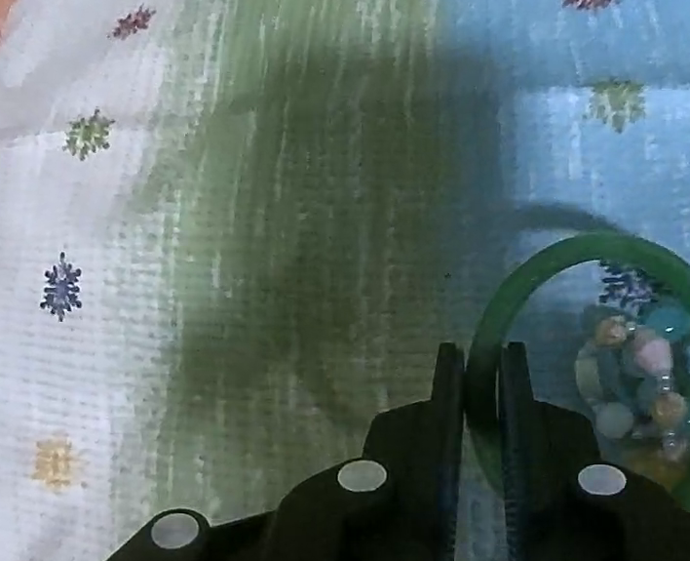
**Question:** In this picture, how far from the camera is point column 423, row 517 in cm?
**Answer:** 7.5

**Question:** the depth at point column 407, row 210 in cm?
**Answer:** 17.8

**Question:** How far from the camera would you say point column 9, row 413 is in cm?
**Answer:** 18.4

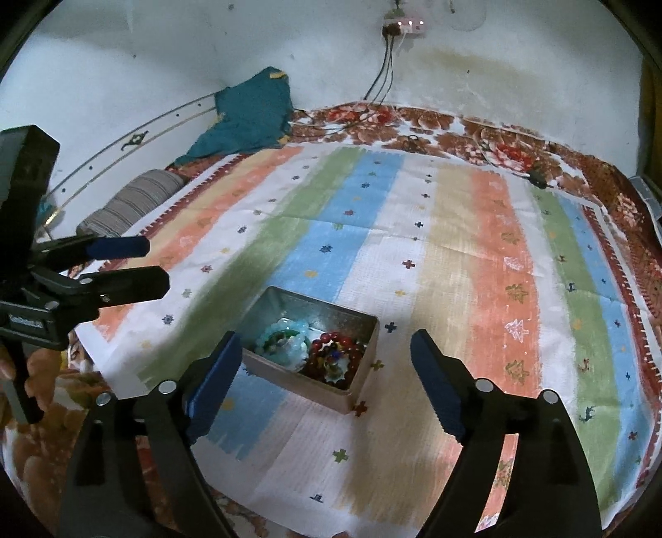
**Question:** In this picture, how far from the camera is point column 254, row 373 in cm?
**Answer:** 27.9

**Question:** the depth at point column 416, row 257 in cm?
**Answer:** 39.2

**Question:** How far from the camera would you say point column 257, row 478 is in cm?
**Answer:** 18.2

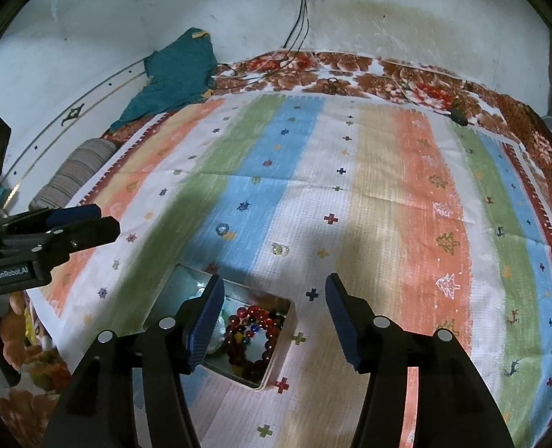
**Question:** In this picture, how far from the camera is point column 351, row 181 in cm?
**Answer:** 35.6

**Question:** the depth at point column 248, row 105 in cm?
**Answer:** 60.1

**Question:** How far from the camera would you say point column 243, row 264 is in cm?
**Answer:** 29.9

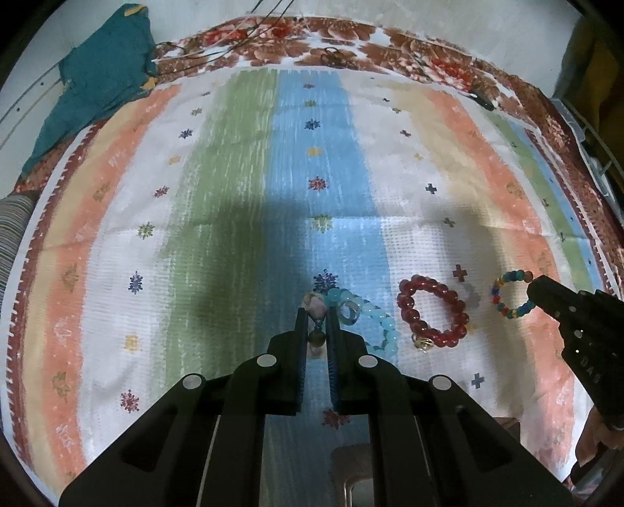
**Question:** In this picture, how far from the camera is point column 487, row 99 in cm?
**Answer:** 44.6

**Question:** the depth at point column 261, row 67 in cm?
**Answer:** 39.0

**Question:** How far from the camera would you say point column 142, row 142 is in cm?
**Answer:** 27.2

